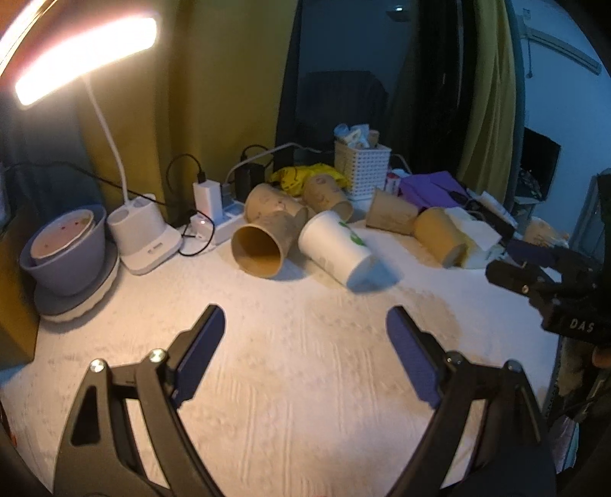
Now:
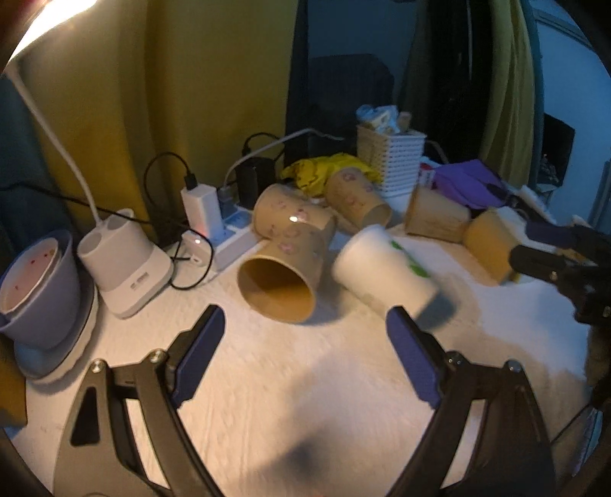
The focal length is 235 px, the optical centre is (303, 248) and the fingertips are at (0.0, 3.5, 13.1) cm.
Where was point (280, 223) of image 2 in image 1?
[264, 211]
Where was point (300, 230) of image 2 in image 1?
[277, 214]
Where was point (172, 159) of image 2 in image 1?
[189, 159]
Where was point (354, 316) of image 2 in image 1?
[314, 278]
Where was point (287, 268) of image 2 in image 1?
[265, 233]
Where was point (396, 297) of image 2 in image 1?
[341, 259]
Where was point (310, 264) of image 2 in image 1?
[282, 234]
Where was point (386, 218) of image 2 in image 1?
[349, 213]
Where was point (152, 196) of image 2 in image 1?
[171, 186]
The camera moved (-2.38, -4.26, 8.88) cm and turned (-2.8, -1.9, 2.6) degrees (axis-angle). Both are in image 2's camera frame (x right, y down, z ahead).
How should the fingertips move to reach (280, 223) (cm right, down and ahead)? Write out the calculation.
Same point in image 1: (264, 211)
Lens distortion: small
With the camera's turn undone = (264, 211) rotated by (2.8, 1.9, -2.6) degrees = (270, 201)
Shift in y = 201 - 223 = -22 px
Pixels from centre = 201 - 248 = -47 px
Depth = (focal length * move down - pixels from centre * move ahead) / shift = (235 * (-4.26) - (-47) * 8.88) / (-22) = (-1001.1 - (-417.36)) / (-22) = -583.74 / (-22) = 26.5 cm
Right of the camera ~ -2.7 cm
Down from the camera ~ -2.7 cm
From the fingertips = (right, down, depth) - fingertips = (-2.7, -2.7, 26.5) - (0.0, 3.5, 13.1) = (-2.7, -6.2, 13.4) cm
Between the fingers? no
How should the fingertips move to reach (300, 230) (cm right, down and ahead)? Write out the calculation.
Same point in image 1: (277, 214)
Lens distortion: small
With the camera's turn undone = (277, 214) rotated by (2.8, 1.9, -2.6) degrees = (283, 203)
Shift in y = 203 - 230 = -27 px
Pixels from centre = 203 - 248 = -45 px
Depth = (focal length * move down - pixels from centre * move ahead) / shift = (235 * (-4.26) - (-45) * 8.88) / (-27) = (-1001.1 - (-399.6)) / (-27) = -601.5 / (-27) = 22.3 cm
Right of the camera = (x - centre x) * depth / focal length = (300 - 303) * 22.3 / 235 = -0.3 cm
Down from the camera = (y - centre y) * depth / focal length = (230 - 248) * 22.3 / 235 = -1.7 cm
From the fingertips = (right, down, depth) - fingertips = (-0.3, -1.7, 22.3) - (0.0, 3.5, 13.1) = (-0.3, -5.2, 9.2) cm
Between the fingers? no
